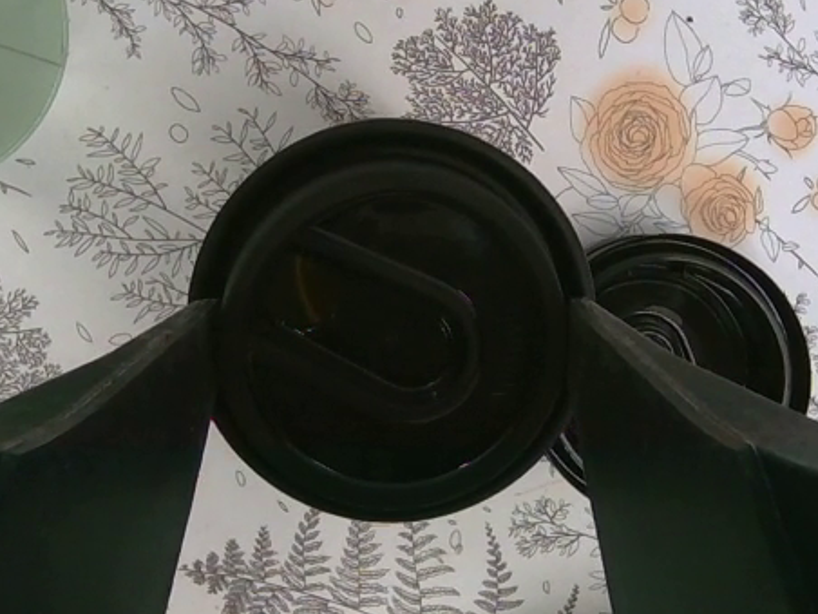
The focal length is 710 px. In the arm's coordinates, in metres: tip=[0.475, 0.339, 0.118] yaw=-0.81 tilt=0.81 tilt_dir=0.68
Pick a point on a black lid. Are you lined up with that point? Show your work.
Black lid: pixel (391, 270)
Spot straight below the gripper: (391, 314)
Gap right in the image ≈ 0.000 m
Gap up in the image ≈ 0.011 m
Image right, in the arm's axes = (cos(yaw), sin(yaw)) = (cos(-0.81), sin(-0.81)) = (0.689, -0.724)
Image up, in the arm's axes = (-sin(yaw), cos(yaw)) = (0.724, 0.689)
Move = gap right × image right + gap up × image up = 0.000 × (0.689, -0.724) + 0.011 × (0.724, 0.689) = (0.008, 0.008) m
Goal = tip + move = (0.475, 0.339) + (0.008, 0.008) = (0.483, 0.347) m
Distance to move = √(0.008² + 0.008²) = 0.011 m
Lined up (within 0.02 m)? 0.011 < 0.02, so yes
